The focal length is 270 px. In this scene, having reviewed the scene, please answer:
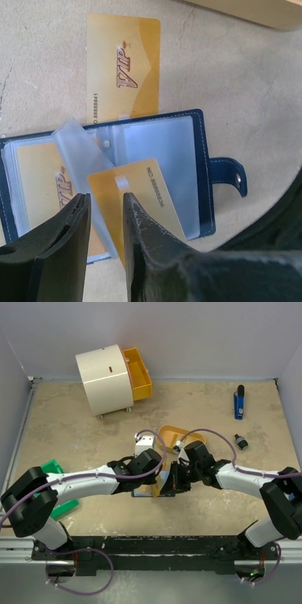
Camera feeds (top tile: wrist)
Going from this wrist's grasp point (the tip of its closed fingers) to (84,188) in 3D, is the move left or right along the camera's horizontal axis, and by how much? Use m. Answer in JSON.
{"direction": "left", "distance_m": 0.022}

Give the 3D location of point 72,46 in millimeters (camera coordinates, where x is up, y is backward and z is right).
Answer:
(73, -184, -55)

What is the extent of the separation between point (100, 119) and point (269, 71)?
0.146m

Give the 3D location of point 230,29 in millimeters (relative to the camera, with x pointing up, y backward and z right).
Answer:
(95, -219, 61)

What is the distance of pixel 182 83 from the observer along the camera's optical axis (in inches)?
8.31

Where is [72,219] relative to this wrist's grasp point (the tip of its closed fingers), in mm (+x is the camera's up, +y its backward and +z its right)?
(1, 48, -5)

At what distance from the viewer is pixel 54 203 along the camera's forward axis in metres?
0.189

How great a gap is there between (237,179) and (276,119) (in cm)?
6.0

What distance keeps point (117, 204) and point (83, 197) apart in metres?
0.033

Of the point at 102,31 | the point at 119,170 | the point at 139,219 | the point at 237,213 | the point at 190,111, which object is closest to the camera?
the point at 139,219

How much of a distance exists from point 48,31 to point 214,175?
165 mm

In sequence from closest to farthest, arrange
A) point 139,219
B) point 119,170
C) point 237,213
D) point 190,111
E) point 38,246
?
point 38,246
point 139,219
point 119,170
point 190,111
point 237,213

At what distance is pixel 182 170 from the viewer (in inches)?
8.27

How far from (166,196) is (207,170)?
75 millimetres

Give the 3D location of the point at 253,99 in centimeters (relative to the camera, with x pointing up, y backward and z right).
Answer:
(4.2, -23.1, 8.3)

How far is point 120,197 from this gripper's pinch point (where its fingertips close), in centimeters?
1.3

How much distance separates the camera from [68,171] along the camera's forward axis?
18.3 cm

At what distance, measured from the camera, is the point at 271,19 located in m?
0.212

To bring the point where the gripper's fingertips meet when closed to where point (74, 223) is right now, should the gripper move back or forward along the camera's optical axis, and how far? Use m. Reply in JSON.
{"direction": "back", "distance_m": 0.052}

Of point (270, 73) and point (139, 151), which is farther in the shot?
point (270, 73)

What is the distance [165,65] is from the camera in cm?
20.5

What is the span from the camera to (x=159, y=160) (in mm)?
203

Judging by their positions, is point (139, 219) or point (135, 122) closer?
point (139, 219)

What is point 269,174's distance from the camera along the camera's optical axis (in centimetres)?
24.4

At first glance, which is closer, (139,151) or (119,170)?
(119,170)

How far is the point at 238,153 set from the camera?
23.2 cm

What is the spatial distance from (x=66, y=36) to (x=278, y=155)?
7.76 inches
